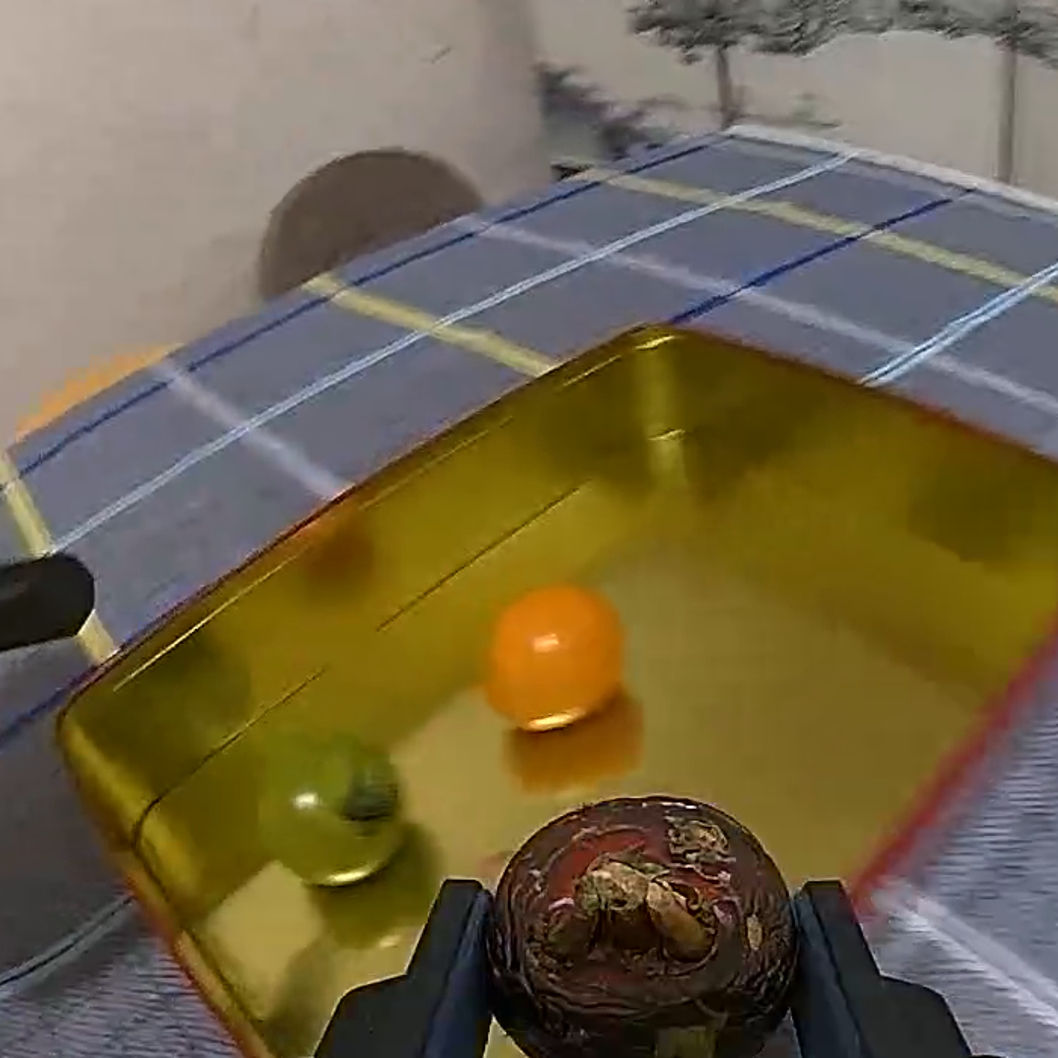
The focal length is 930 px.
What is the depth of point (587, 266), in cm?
46.4
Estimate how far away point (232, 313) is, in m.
1.470
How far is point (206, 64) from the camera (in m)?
1.193
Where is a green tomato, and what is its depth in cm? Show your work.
Pixel: (330, 798)
Edge pixels: (323, 733), (337, 885)
Apparent size = √((337 − 323)² + (885 − 733)²) = 153 px
True size ≈ 3.5 cm
Depth = focal length × true size / apparent size = 930 × 3.5 / 153 = 21.3 cm
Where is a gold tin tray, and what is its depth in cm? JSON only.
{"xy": [835, 573], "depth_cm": 27.4}
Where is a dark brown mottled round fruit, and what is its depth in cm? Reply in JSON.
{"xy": [641, 954], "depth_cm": 10.1}
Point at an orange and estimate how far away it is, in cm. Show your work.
Pixel: (556, 641)
Edge pixels: (549, 727), (559, 585)
Apparent size = √((559 − 549)² + (727 − 585)²) = 142 px
True size ≈ 3.6 cm
Depth = focal length × true size / apparent size = 930 × 3.6 / 142 = 23.6 cm
